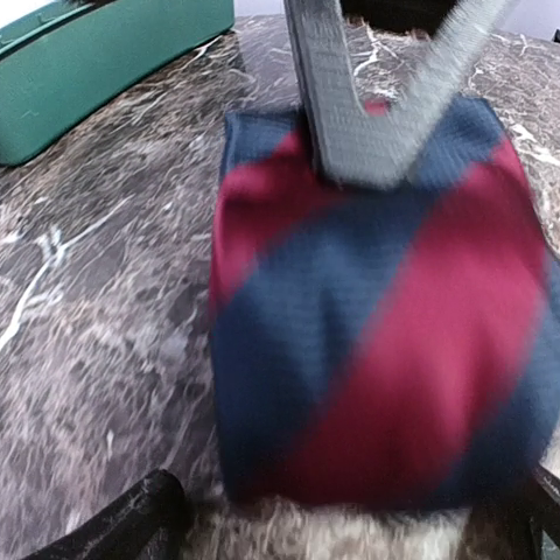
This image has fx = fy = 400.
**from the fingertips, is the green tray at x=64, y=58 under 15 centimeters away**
No.

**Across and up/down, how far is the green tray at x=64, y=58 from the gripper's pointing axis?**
19.1 centimeters left, 14.5 centimeters up.

